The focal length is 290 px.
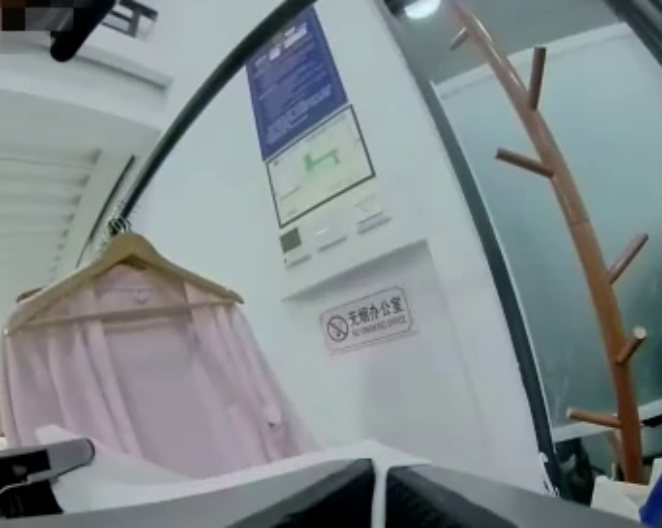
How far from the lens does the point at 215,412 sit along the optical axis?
1.632 feet

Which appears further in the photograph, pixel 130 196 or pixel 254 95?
pixel 254 95

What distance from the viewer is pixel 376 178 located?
0.644 metres

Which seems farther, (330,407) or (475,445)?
(330,407)

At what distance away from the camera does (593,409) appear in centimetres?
59.3

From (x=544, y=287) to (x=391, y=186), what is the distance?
1.815ft

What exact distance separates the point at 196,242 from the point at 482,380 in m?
1.016

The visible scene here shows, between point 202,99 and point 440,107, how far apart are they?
0.760 m

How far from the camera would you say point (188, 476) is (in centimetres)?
39.1

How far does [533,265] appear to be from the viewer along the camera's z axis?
0.748 meters

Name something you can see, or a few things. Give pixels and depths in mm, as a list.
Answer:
- wooden coat tree (583, 242): 319 mm

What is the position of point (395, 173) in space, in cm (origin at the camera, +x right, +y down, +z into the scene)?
(13.5, -20.0, 62.1)

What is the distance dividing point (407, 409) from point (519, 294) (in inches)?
19.38

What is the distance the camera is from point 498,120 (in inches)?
32.67

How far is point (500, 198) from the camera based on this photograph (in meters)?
0.818

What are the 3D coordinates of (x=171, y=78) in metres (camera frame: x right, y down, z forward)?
(-0.825, -0.959, 1.355)

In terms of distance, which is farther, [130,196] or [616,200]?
[616,200]

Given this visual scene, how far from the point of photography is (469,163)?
0.879 meters
